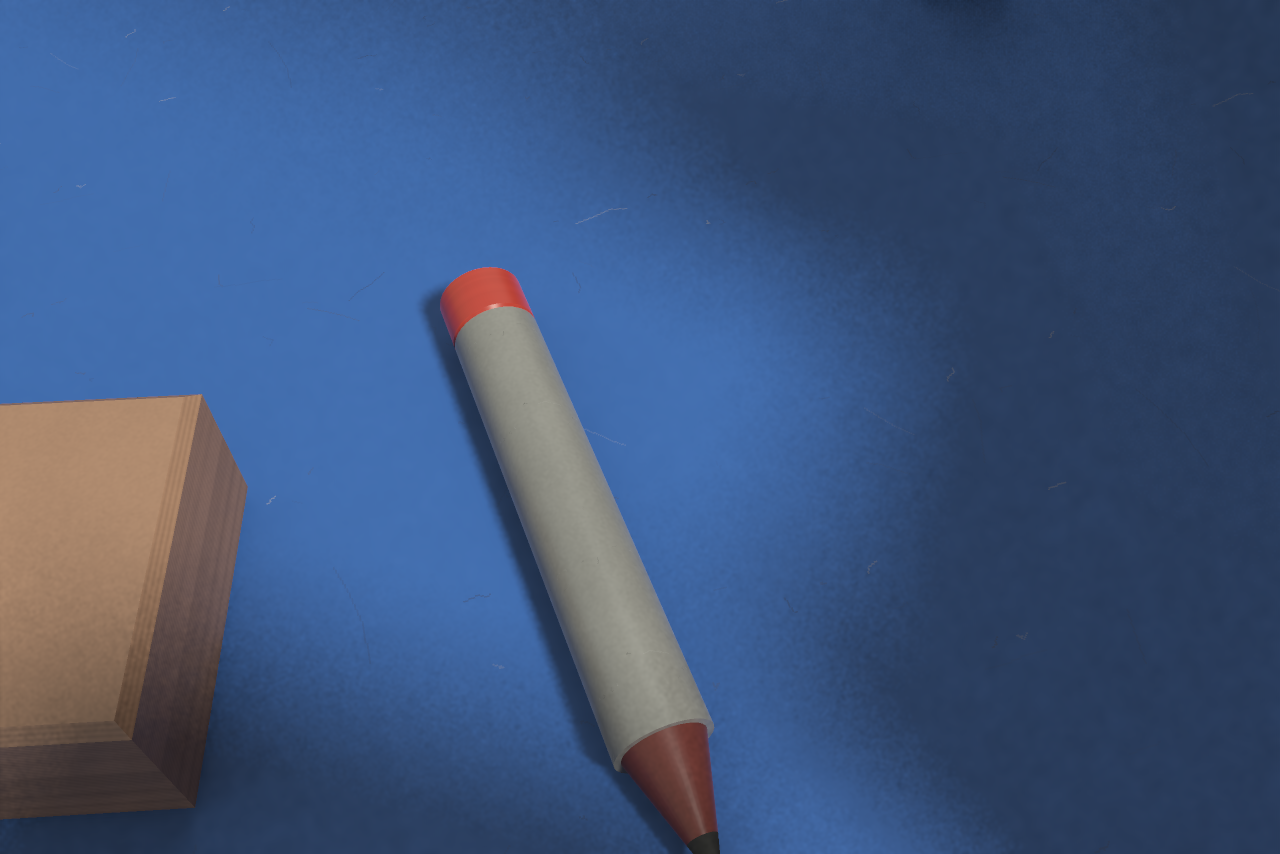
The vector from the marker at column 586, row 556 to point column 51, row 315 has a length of 5.1 inches.
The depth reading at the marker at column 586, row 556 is 7.3 inches.
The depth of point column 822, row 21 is 11.7 inches.
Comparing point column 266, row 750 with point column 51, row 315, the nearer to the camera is point column 266, row 750.
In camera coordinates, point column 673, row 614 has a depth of 7.8 inches.
